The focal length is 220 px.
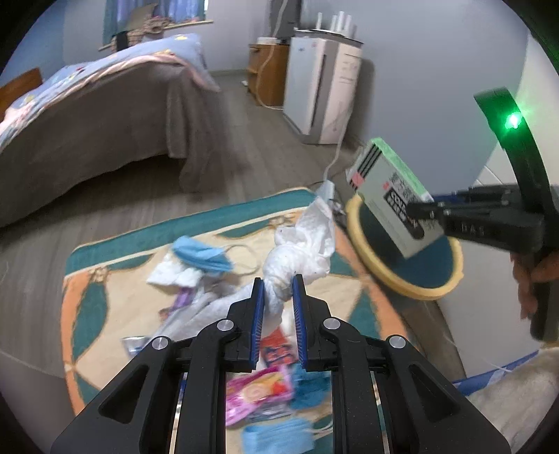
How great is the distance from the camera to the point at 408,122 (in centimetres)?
67.9

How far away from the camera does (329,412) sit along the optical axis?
0.591ft

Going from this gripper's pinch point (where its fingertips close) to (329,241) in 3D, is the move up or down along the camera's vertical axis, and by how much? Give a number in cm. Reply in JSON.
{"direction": "up", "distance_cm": 2.8}

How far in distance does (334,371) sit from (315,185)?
80.3 centimetres

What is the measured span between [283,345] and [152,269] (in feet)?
0.708

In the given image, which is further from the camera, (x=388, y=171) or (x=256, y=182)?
(x=256, y=182)

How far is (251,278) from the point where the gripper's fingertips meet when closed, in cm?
17.4

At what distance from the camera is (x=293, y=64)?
905 millimetres

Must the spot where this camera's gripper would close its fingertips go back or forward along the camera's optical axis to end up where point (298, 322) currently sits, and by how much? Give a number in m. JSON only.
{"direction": "back", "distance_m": 0.050}

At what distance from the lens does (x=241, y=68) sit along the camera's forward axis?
2378mm

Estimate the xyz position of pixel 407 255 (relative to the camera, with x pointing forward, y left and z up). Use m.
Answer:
(0.217, -0.147, -0.029)

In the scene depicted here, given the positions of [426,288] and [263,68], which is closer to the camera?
[426,288]

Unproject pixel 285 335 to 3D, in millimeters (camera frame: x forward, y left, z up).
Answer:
(228, -6, -121)

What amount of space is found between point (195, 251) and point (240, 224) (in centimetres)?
9.7

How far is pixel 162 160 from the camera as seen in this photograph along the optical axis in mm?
854

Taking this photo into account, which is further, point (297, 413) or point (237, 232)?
point (237, 232)

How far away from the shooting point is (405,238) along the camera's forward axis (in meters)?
0.211

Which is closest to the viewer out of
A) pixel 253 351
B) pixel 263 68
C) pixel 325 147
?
pixel 253 351

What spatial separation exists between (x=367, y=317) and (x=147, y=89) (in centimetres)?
78.3

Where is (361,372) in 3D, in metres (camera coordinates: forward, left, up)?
(0.051, -0.025, -0.043)

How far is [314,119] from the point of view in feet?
3.105

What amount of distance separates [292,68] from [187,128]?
752 millimetres

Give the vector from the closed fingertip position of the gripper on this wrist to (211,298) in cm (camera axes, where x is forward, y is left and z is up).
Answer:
(9.3, 7.6, -4.0)

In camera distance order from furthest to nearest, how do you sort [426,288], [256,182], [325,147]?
[325,147], [256,182], [426,288]

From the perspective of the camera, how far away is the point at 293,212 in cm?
36.9

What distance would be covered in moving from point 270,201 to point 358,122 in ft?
2.944

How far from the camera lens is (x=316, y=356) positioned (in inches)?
2.50
